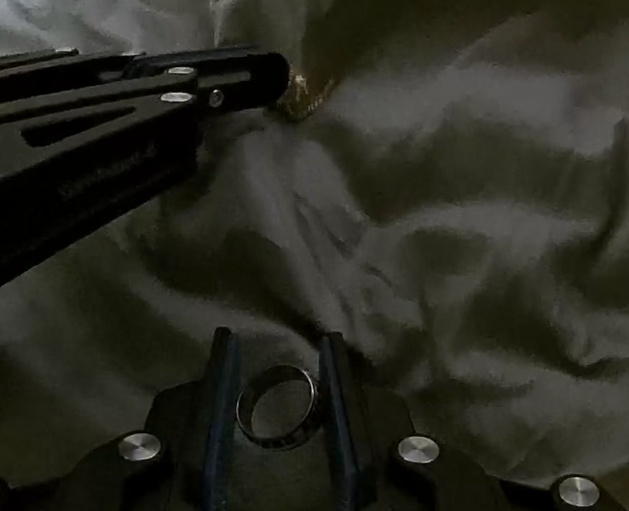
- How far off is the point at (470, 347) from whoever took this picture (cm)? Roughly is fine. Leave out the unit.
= 13
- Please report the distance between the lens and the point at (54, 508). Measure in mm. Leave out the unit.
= 68
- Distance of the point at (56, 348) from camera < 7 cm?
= no
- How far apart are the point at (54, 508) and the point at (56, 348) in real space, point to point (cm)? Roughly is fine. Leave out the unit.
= 8
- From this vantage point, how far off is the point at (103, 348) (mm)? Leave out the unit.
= 145
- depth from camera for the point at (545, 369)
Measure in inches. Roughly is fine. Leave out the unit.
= 5
